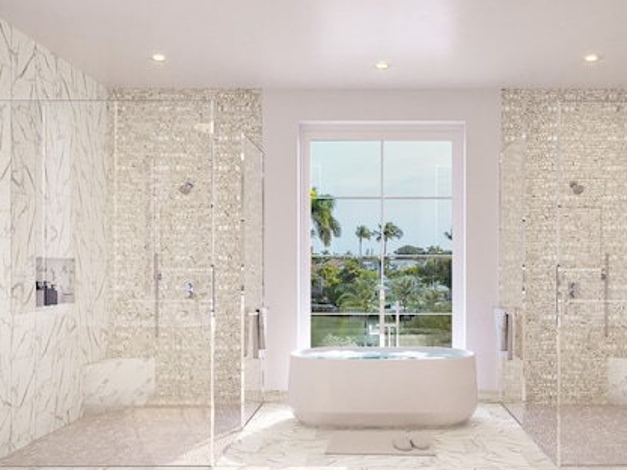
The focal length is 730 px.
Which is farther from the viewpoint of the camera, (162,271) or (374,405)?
(374,405)

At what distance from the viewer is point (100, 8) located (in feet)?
13.9

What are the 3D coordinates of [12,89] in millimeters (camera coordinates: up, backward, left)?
(886, -4638, 1825)

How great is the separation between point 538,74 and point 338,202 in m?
1.95

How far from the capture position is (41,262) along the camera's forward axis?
4.31 m

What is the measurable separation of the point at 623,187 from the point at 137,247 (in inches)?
109

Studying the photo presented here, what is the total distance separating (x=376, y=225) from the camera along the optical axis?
245 inches

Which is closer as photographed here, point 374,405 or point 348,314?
point 374,405

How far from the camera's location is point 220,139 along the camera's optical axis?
6.02 metres

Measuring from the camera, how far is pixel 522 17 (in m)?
4.18

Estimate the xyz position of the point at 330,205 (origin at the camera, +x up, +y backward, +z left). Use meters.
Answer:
(0.25, -6.28, -0.15)

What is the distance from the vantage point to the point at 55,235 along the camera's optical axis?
14.0 feet

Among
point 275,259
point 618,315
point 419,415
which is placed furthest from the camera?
point 275,259

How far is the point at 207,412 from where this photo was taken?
4256 mm

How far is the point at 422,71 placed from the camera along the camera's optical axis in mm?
5414

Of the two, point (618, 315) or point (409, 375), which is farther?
point (409, 375)

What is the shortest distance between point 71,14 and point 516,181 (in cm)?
326

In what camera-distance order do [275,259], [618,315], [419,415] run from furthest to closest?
[275,259] > [419,415] > [618,315]

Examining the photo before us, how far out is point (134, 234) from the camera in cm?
416

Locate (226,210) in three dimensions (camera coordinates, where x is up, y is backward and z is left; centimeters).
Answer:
(20, -597, 69)

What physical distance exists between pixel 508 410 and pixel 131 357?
116 inches

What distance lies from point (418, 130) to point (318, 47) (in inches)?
64.2

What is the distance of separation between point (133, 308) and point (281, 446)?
4.39 feet
